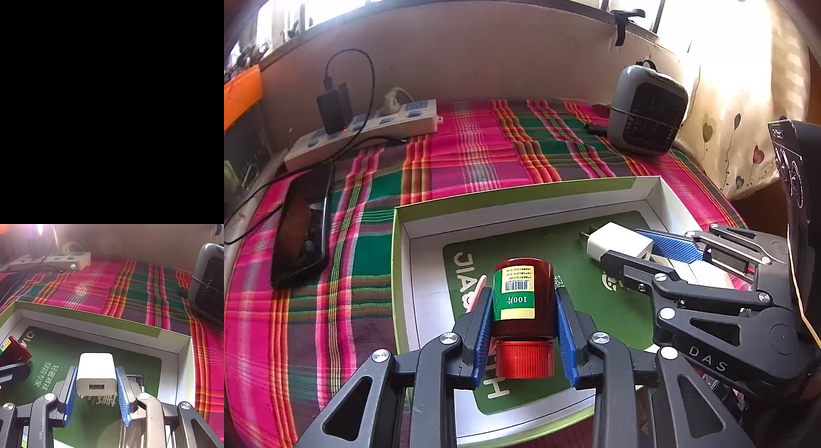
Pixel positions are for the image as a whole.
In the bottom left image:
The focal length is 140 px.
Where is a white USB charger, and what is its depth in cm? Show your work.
Location: (96, 373)
Opposite edges: (77, 374), (116, 374)
Span in pixels = 116 - 77 = 39 px
Actual span: about 3.1 cm
Depth = focal length * actual span / span in pixels = 140 * 3.1 / 39 = 11.1 cm
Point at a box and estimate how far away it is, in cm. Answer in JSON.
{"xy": [175, 345], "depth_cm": 14.3}
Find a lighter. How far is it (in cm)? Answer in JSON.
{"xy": [130, 436], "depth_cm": 9.4}
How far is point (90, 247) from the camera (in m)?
0.365
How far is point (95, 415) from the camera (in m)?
0.118
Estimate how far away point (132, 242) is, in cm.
31.4
